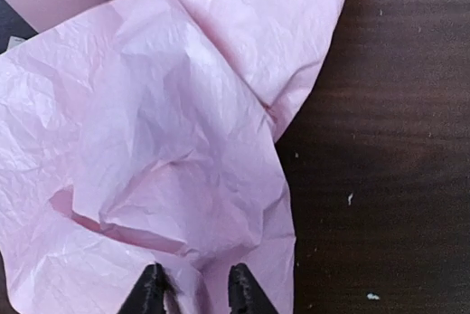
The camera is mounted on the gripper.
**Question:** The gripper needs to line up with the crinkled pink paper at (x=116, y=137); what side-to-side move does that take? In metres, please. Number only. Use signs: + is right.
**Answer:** -0.03

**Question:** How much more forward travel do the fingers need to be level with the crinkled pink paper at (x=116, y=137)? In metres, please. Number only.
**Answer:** 0.05

